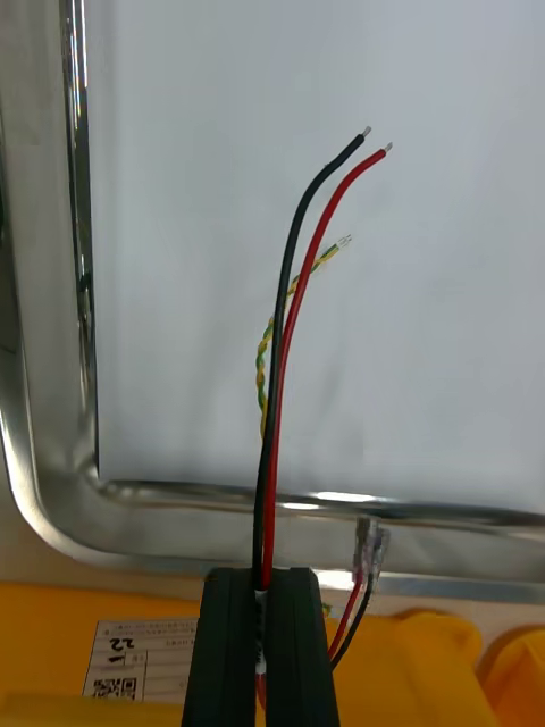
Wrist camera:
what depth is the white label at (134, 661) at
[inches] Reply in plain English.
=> The white label at (134, 661) has a depth from the camera of 7.4 in.
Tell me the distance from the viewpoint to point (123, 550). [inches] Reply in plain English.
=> The z-distance from the camera to point (123, 550) is 6.8 in.
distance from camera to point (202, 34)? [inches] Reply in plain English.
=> From the lens, point (202, 34) is about 5.1 in away.
